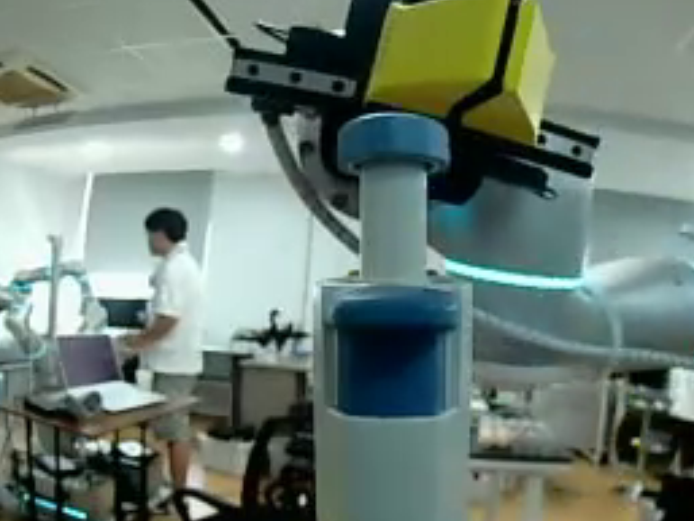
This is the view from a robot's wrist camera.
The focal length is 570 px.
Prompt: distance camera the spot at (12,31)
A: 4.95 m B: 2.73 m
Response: B

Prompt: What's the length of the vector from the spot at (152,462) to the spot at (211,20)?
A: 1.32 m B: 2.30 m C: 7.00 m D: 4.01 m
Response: B

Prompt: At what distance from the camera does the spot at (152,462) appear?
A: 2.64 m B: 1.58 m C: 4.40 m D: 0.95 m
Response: A

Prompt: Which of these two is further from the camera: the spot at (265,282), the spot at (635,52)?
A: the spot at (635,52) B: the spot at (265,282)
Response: B

